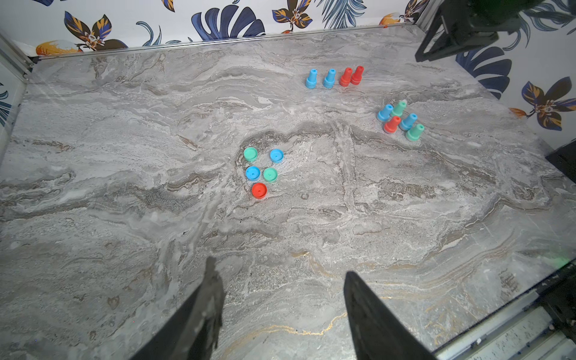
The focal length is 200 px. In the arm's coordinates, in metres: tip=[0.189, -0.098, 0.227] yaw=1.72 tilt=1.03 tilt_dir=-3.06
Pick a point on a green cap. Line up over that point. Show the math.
Green cap: pixel (250, 153)
Where the gripper would land: (265, 296)
Error right in the picture ≈ -0.038 m
Error up in the picture ≈ 0.222 m
Picture right, in the arm's axes = (cos(yaw), sin(yaw)) = (cos(1.72), sin(1.72)) = (-0.149, 0.989)
Picture up, in the arm's axes = (-sin(yaw), cos(yaw)) = (-0.989, -0.149)
Move = error right × picture right + error up × picture up = -0.038 × (-0.149, 0.989) + 0.222 × (-0.989, -0.149) = (-0.214, -0.071) m
Goal = tip + move = (0.189, -0.098) + (-0.214, -0.071) = (-0.025, -0.169) m
Length of the move = √((-0.214)² + (-0.071)²) = 0.225 m
Lined up before moving (within 0.02 m)? 0.225 ≥ 0.02, so no
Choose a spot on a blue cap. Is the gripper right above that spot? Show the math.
Blue cap: pixel (253, 171)
Where the gripper would land: (265, 296)
Error right in the picture ≈ -0.032 m
Error up in the picture ≈ 0.184 m
Picture right, in the arm's axes = (cos(yaw), sin(yaw)) = (cos(1.72), sin(1.72)) = (-0.149, 0.989)
Picture up, in the arm's axes = (-sin(yaw), cos(yaw)) = (-0.989, -0.149)
Move = error right × picture right + error up × picture up = -0.032 × (-0.149, 0.989) + 0.184 × (-0.989, -0.149) = (-0.177, -0.059) m
Goal = tip + move = (0.189, -0.098) + (-0.177, -0.059) = (0.012, -0.157) m
Length of the move = √((-0.177)² + (-0.059)²) = 0.187 m
Lined up (within 0.02 m)? 0.187 ≥ 0.02, so no
